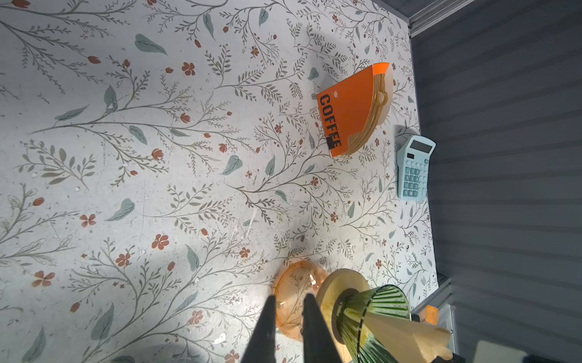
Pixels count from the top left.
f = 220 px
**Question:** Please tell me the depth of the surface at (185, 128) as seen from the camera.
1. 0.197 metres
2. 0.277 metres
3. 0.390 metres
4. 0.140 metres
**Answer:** 2

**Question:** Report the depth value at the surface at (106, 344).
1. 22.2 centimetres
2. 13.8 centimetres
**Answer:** 1

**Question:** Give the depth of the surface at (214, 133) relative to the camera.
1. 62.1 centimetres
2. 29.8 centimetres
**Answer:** 2

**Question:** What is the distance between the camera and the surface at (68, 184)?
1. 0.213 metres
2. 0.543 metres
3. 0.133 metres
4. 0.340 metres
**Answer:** 1

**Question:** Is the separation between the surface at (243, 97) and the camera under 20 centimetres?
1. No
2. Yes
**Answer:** 1

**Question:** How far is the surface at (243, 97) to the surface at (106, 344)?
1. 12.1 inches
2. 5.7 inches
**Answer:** 1

